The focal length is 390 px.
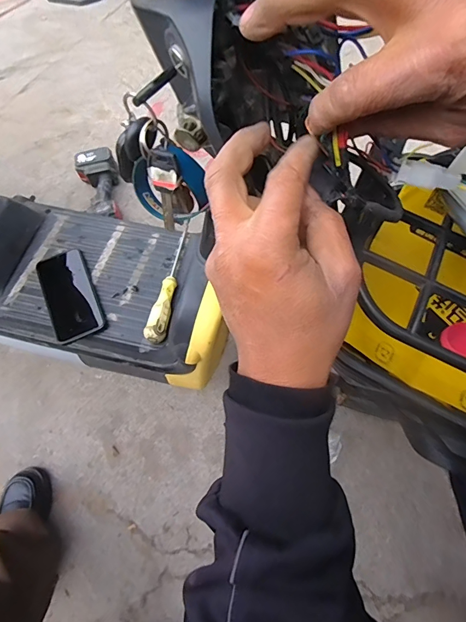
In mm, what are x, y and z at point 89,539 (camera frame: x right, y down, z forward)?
(-279, 445, 762)

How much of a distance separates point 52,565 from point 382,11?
884mm

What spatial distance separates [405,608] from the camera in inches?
27.23

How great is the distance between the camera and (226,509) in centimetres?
24.5

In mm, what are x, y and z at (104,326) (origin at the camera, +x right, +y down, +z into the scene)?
(-201, 23, 609)

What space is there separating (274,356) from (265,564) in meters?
0.110

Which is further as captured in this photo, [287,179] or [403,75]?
[287,179]

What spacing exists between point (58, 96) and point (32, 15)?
1.771ft

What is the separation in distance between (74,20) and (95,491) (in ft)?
5.593

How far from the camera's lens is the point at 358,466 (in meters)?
0.796

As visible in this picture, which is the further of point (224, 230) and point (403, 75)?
point (224, 230)

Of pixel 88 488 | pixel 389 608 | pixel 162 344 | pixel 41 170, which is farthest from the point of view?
pixel 41 170

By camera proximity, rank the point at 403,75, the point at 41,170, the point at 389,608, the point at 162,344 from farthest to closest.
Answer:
the point at 41,170
the point at 389,608
the point at 162,344
the point at 403,75

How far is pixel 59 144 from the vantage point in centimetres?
123.2

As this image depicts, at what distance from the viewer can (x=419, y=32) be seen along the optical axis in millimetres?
158

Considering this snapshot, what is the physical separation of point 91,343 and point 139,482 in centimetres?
35.5

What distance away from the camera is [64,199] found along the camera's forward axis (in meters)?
1.158

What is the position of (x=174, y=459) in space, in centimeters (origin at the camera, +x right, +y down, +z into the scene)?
(-12.5, 31.5, 82.9)

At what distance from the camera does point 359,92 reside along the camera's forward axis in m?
0.178

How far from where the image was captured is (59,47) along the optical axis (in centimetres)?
146.1

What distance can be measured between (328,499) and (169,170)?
24.4 centimetres

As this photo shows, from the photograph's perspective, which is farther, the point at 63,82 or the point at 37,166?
the point at 63,82

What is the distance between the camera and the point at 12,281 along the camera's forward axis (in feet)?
2.152
